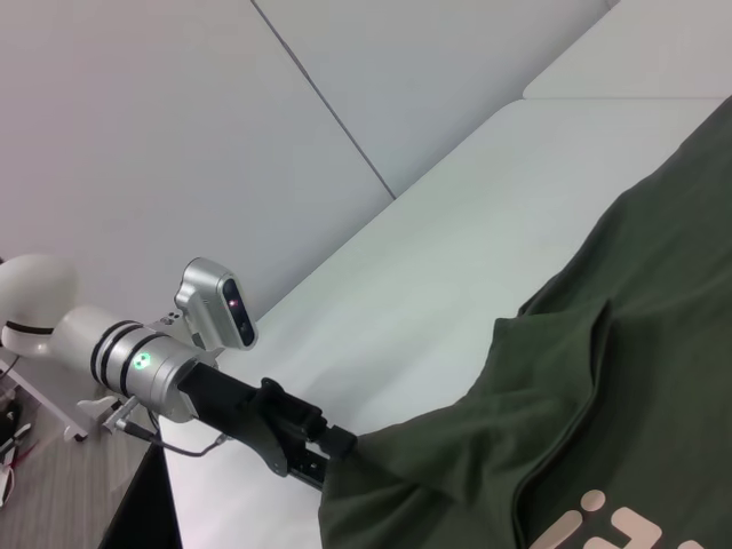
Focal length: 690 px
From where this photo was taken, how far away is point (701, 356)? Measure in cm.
39.8 cm.
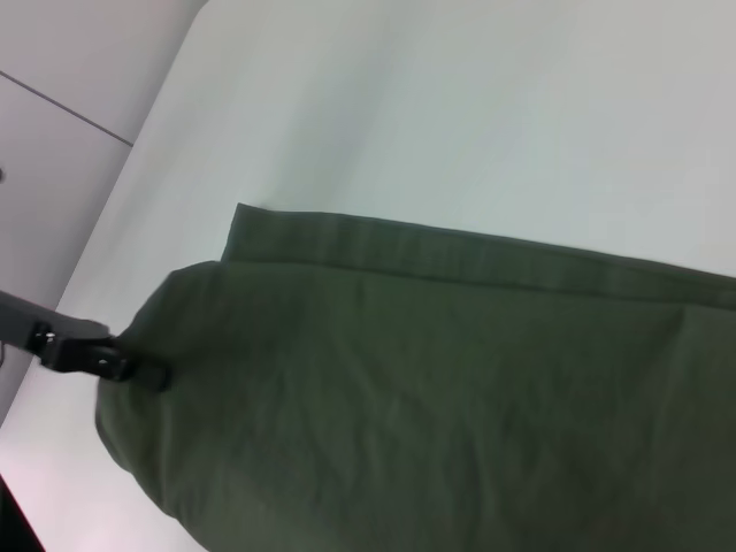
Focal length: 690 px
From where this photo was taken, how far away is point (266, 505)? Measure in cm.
40.9 cm.
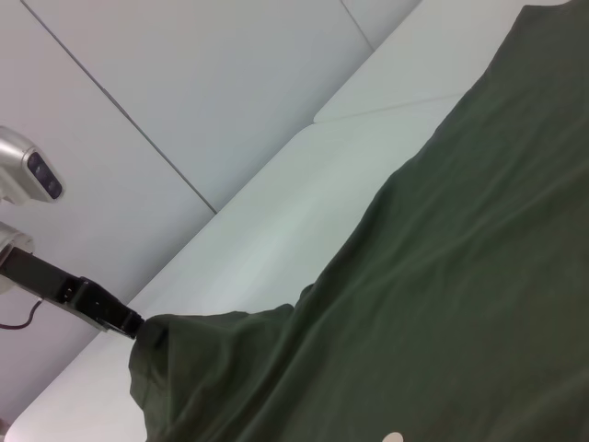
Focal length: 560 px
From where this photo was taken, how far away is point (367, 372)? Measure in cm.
34.7 cm.
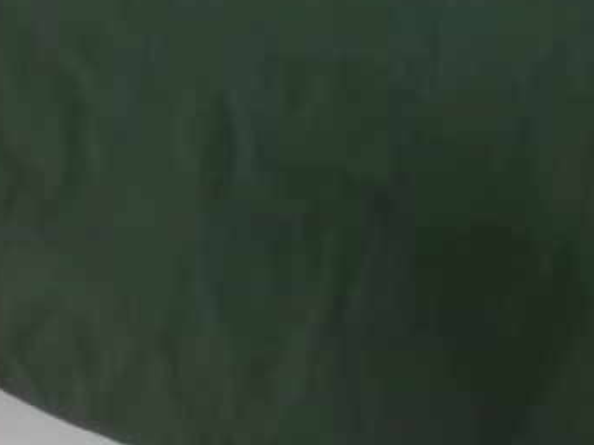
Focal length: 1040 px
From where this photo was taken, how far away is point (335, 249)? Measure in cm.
32.6 cm.
